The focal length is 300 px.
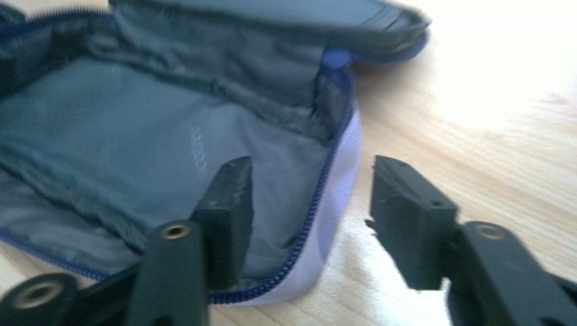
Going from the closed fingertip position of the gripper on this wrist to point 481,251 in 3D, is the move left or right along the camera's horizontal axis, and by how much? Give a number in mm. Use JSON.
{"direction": "right", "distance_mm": 31}

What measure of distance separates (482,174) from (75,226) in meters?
0.20

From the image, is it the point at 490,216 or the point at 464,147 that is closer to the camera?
the point at 490,216

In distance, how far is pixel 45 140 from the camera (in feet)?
0.53

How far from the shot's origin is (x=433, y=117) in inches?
6.68

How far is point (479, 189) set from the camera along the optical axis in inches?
5.71

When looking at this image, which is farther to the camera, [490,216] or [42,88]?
[42,88]

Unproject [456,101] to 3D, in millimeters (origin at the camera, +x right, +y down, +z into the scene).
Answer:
(100, -37, 175)

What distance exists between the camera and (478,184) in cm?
14.7

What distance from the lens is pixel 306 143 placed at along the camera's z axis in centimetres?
15.5

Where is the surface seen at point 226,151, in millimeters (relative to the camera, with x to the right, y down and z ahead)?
(-32, -6, 156)

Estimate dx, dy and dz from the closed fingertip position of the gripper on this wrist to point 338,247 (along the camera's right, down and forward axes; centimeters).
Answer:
(1.4, 3.2, 2.2)

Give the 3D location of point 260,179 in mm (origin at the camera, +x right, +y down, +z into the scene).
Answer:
(-13, 9, 146)

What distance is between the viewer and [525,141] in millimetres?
158

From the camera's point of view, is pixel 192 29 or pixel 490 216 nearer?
pixel 490 216

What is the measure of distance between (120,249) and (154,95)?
10.0 centimetres

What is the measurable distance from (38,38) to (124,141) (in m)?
0.09

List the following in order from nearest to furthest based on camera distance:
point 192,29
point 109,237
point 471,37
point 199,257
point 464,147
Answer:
point 199,257 → point 109,237 → point 464,147 → point 192,29 → point 471,37

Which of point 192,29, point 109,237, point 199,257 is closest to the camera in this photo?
point 199,257

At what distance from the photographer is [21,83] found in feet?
0.60

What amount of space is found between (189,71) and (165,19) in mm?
36

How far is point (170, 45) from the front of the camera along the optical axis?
191 mm

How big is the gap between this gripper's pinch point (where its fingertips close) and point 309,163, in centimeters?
3.6

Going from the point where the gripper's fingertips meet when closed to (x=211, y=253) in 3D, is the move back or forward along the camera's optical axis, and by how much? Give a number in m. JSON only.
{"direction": "back", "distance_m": 0.042}

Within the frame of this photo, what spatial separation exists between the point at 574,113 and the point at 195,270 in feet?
0.71

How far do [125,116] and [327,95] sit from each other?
11.7 cm

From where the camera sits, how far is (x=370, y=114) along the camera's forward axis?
17.3 cm
